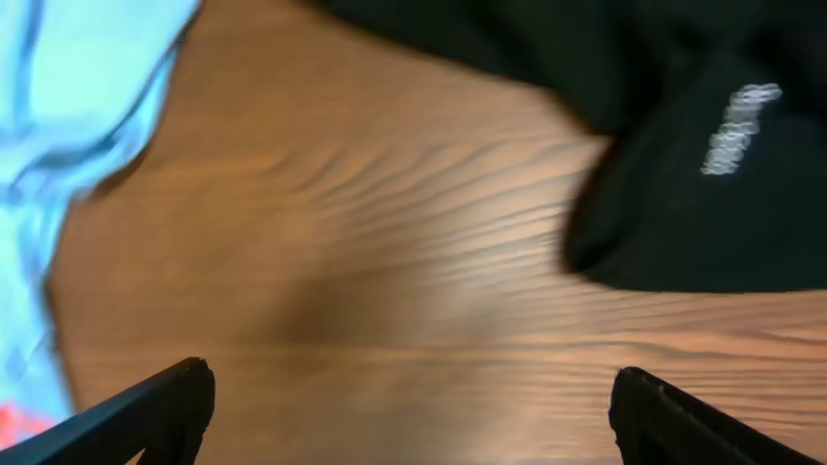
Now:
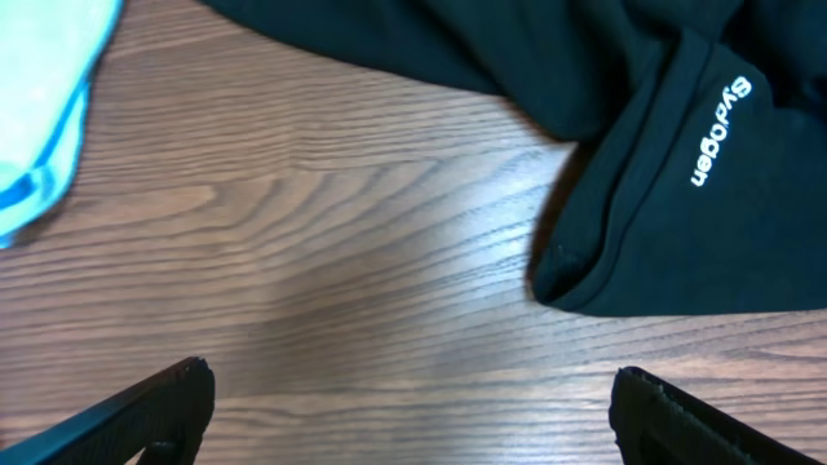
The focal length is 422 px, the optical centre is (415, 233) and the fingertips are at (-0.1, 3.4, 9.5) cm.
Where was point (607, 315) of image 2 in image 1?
[627, 289]
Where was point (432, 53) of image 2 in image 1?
[489, 47]
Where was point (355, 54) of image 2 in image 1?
[420, 45]
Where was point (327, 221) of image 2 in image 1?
[381, 191]
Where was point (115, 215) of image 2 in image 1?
[189, 170]
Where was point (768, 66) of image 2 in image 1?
[782, 78]
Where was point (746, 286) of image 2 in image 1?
[755, 270]
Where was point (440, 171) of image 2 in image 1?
[486, 153]
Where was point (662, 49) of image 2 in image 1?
[691, 59]
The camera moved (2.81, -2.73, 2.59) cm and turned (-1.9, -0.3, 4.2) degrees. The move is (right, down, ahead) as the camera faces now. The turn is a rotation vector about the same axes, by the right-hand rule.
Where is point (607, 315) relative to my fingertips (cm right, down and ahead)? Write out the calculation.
Same point in image 1: (627, 289)
Lens distortion: small
Without the rotation = (627, 289) rotated by (1.9, 0.3, -4.2) degrees = (632, 259)
Disparity in y = 259 − 315 = -56 px
Pixels from centre = 259 − 233 = 26 px
Depth = (focal length × move down − pixels from centre × move ahead) / disparity = (422 × (-2.73) − 26 × 2.59) / (-56) = (-1152.06 − 67.34) / (-56) = -1219.4 / (-56) = 21.8 cm
Right of the camera ≈ 10.1 cm
Down from the camera ≈ 4.3 cm
Offset = (right, down, depth) − fingertips = (10.1, 4.3, 21.8) − (-0.1, 3.4, 9.5) = (10.2, 0.9, 12.3) cm
Is that point where the fingertips would close? no
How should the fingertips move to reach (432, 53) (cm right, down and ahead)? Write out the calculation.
Same point in image 1: (489, 47)
Lens distortion: small
Without the rotation = (489, 47) rotated by (1.9, 0.3, -4.2) degrees = (478, 25)
Disparity in x = 478 − 432 = 46 px
Pixels from centre = 478 − 415 = 63 px
Depth = (focal length × move right − pixels from centre × move ahead) / disparity = (422 × 2.81 − 63 × 2.59) / 46 = (1185.82 − 163.17) / 46 = 1022.65 / 46 = 22.2 cm
Right of the camera = (x − centre x) × depth / focal length = (432 − 415) × 22.2 / 422 = 0.9 cm
Down from the camera = (y − centre y) × depth / focal length = (53 − 233) × 22.2 / 422 = -9.5 cm
Offset = (right, down, depth) − fingertips = (0.9, -9.5, 22.2) − (-0.1, 3.4, 9.5) = (1.0, -12.9, 12.7) cm
Is that point where the fingertips would close? no
